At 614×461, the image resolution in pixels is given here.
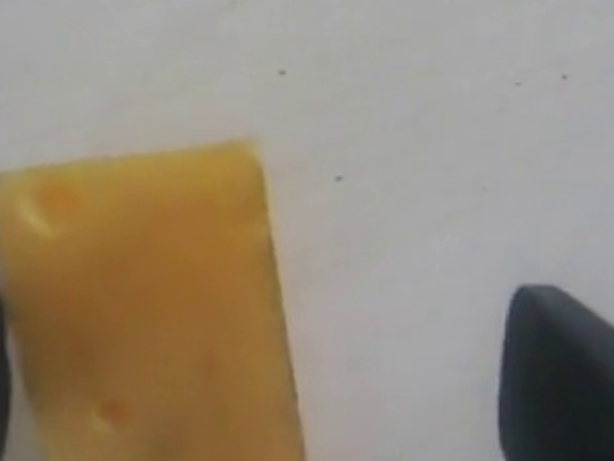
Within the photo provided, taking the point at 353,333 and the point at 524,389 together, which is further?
the point at 353,333

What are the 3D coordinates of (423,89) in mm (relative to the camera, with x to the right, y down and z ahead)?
(21, -25, 175)

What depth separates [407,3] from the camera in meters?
0.182

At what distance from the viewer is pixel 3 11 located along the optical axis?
0.179 metres

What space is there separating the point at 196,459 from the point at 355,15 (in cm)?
9.1

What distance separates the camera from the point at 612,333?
108 millimetres

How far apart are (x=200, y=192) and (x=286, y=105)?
5.9 cm

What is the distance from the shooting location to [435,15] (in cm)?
18.1

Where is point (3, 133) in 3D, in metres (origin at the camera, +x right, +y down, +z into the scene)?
(-0.053, -0.017, 0.170)

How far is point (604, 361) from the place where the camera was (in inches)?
3.94

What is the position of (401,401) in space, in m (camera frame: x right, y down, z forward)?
(0.014, 0.026, 0.155)

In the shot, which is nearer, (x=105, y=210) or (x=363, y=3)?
(x=105, y=210)

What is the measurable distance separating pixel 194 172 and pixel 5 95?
0.070 metres

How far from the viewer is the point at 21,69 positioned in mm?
175

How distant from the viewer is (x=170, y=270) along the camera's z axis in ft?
0.389

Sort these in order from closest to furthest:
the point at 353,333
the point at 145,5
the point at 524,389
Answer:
the point at 524,389
the point at 353,333
the point at 145,5

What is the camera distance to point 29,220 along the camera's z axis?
0.379 ft

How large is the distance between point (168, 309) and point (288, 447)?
0.024 metres

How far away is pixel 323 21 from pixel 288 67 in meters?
0.012

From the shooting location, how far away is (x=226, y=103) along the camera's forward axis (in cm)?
17.3

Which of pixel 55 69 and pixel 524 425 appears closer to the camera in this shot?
pixel 524 425

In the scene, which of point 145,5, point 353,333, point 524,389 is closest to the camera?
point 524,389

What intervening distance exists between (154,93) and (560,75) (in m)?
0.073
